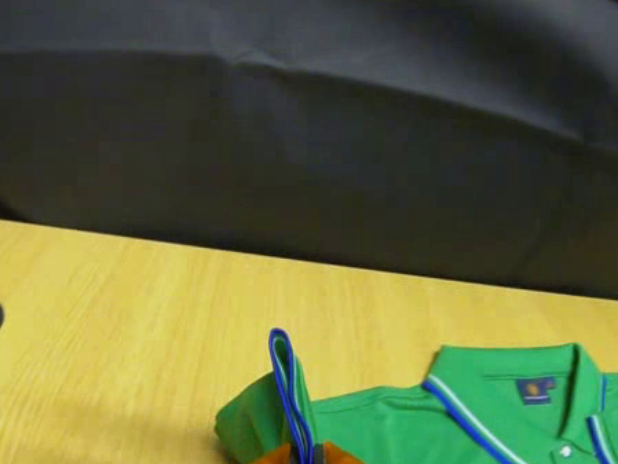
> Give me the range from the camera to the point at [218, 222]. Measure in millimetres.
366 mm
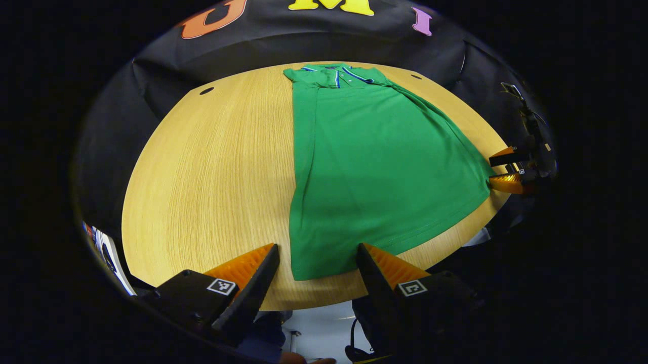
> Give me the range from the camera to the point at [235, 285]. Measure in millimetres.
63 mm
